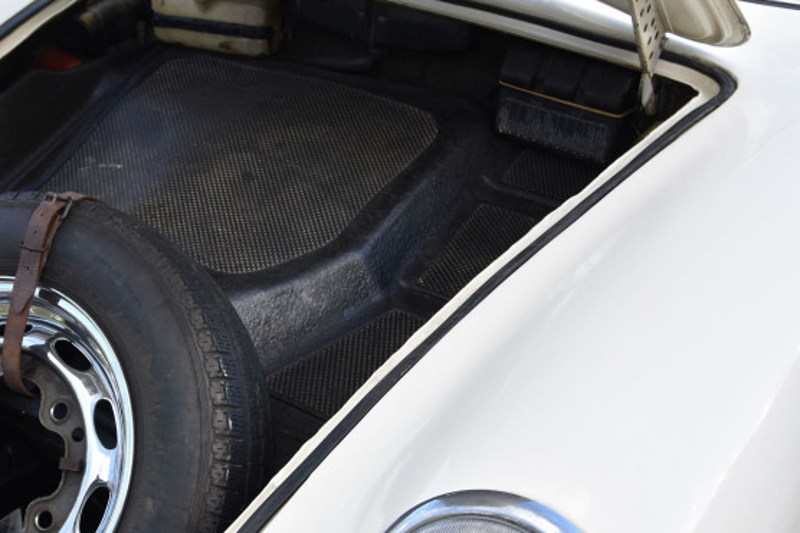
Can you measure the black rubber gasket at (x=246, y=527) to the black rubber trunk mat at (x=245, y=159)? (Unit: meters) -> 0.747 meters.
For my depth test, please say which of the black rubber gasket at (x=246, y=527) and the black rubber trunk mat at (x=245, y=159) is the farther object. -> The black rubber trunk mat.
